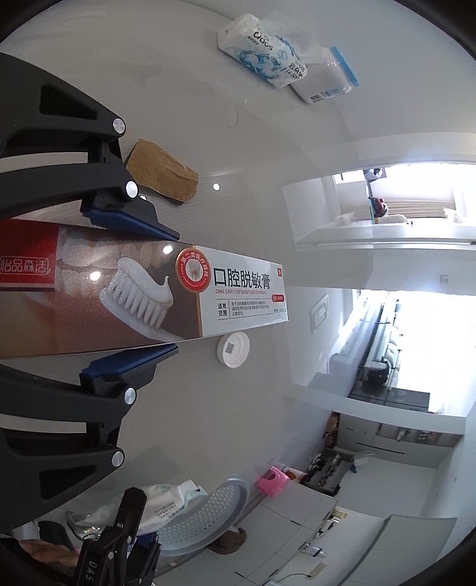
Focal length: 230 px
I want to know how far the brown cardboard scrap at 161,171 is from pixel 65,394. 0.181 m
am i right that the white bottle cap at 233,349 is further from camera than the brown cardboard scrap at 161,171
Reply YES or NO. YES
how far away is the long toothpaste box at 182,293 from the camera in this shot 0.112 m
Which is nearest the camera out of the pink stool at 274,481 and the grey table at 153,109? the grey table
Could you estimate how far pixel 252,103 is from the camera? 0.257 m
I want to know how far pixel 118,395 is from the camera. 0.068 m
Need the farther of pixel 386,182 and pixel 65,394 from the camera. pixel 386,182
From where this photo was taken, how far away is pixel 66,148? 0.052 m
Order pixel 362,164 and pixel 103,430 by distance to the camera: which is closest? pixel 103,430
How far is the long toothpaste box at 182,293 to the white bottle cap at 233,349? 0.149 m
